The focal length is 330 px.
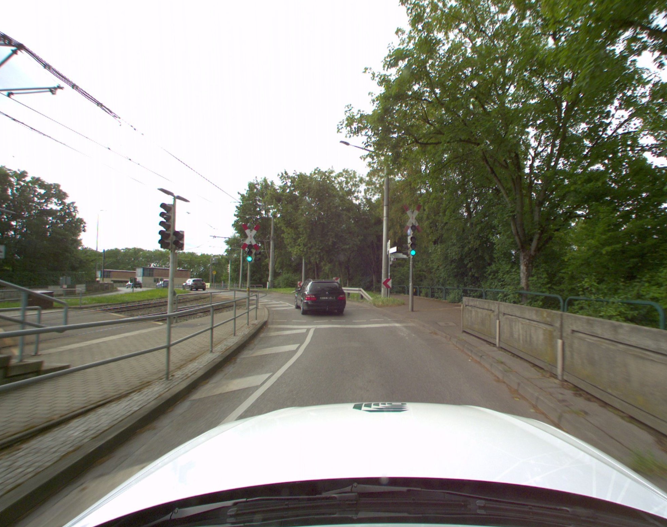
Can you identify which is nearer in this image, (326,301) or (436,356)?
(436,356)

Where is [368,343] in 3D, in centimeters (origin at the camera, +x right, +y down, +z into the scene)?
(87, 189, 773)

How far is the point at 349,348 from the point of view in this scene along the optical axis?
282 inches

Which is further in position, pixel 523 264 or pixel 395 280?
pixel 395 280

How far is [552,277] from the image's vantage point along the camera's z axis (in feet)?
38.5

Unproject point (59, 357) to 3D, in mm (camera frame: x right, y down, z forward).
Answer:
(-4894, 1697, 6586)

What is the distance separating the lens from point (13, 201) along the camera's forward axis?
2857 centimetres

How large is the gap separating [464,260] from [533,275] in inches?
229

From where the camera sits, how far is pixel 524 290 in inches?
418

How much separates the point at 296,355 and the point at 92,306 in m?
16.8

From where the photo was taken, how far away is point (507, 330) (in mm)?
5544

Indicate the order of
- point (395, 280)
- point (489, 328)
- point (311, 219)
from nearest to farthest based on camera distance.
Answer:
point (489, 328)
point (311, 219)
point (395, 280)

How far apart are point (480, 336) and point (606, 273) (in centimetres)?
406

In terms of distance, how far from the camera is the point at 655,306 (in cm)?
581

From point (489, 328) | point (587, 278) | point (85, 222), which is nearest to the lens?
point (489, 328)

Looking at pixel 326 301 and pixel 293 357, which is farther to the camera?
pixel 326 301

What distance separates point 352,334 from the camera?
353 inches

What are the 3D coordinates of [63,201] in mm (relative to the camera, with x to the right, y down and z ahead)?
(-24726, -5635, 34424)

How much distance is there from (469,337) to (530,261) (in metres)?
7.19

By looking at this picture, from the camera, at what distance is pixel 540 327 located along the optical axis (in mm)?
4399

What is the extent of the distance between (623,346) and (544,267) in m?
10.4

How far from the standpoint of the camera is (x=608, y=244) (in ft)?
22.1

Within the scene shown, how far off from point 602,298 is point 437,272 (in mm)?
15770
